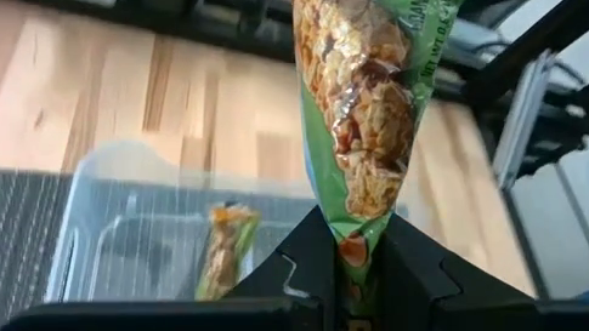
How far back from the lens is the green-and-tan granola bar at (378, 109)? (in cm) Tell me briefly.
7.5 cm or so.

Give me the depth of the point at (303, 239). (in cm) Tell me briefly.
The point at (303, 239) sits about 8.1 cm away.

Of the two, the point at (193, 130) and the point at (440, 170), which is closest to the camera? Tell me briefly.
The point at (193, 130), I think.

Roughly how far is the green-and-tan granola bar at (378, 109) from the point at (185, 252) in the actual scene? (in cm) Tell me briefly.
roughly 21.6 cm

What is the distance between the camera and the point at (185, 252)? (in cm) Tell me briefly.
Its depth is about 26.1 cm.

What distance is the point at (278, 193) from the camera at? (in cm) Tell me briefly.
Roughly 30.9 cm from the viewpoint.

What's the depth of the point at (77, 29) in this frame? (in cm) Tell me briefly.
I'd estimate 30.3 cm.

